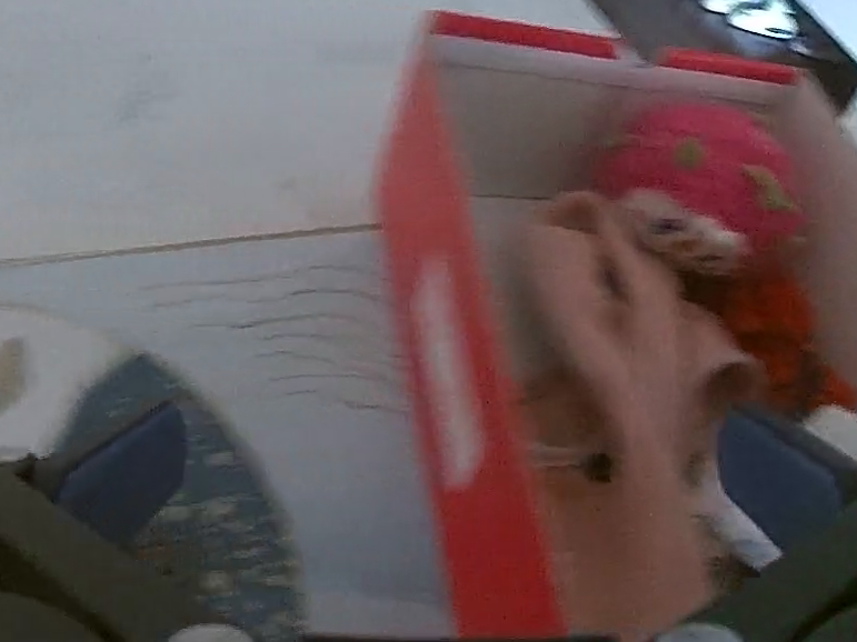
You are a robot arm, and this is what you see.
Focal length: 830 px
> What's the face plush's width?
7.0 centimetres
